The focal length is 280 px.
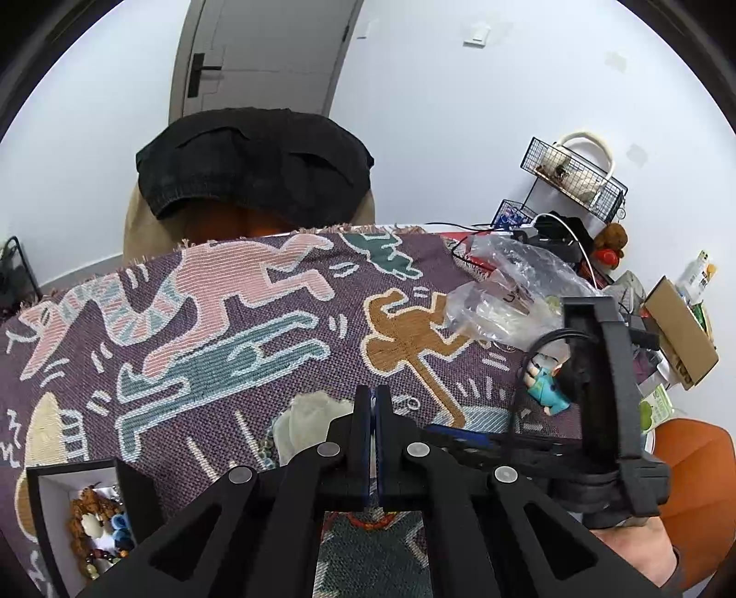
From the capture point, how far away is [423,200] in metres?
1.02

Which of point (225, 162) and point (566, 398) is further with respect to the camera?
point (225, 162)

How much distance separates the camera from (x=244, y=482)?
6.2 centimetres

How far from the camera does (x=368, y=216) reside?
56.0 centimetres

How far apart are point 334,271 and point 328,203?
0.653 feet

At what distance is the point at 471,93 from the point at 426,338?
35.64 inches

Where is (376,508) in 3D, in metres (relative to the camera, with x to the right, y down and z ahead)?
(0.005, 0.144, 0.181)

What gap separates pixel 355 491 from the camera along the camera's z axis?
67mm

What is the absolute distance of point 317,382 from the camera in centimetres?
24.8

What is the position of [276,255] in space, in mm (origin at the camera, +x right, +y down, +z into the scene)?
(-117, -80, 334)

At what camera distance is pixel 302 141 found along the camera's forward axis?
45.0 cm

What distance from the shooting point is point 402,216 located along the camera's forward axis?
113.7 cm

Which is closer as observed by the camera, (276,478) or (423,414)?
(276,478)

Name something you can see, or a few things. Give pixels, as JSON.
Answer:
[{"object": "wire rack", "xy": [575, 177]}, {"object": "crumpled clear plastic bag", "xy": [511, 285]}, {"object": "cardboard box", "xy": [681, 336]}, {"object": "pale organza pouch", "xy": [313, 416]}, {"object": "open black box", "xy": [60, 479]}, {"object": "small silver ring", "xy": [413, 404]}]

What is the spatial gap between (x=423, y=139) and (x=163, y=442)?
45.12 inches

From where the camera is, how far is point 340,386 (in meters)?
0.25

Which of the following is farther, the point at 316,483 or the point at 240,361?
the point at 240,361
